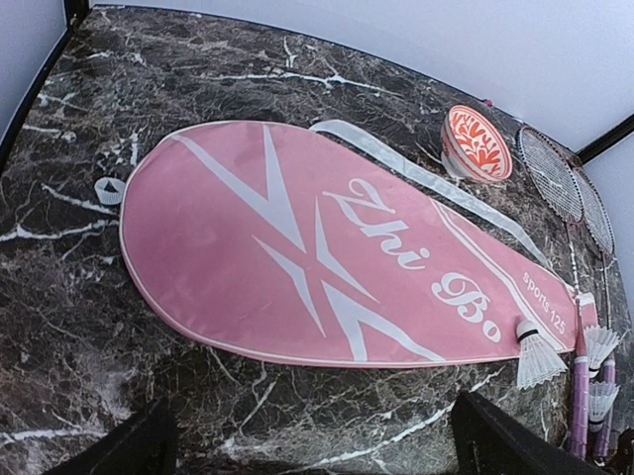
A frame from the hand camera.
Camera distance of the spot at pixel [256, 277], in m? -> I'd say 0.266 meters.
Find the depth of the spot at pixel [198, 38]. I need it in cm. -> About 36.2 centimeters.
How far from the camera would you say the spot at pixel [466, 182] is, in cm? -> 42.6 centimeters or so.
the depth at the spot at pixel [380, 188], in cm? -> It's roughly 33.2 centimeters from the lens.
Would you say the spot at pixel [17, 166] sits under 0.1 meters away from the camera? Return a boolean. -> false
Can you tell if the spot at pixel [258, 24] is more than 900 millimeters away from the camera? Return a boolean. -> false
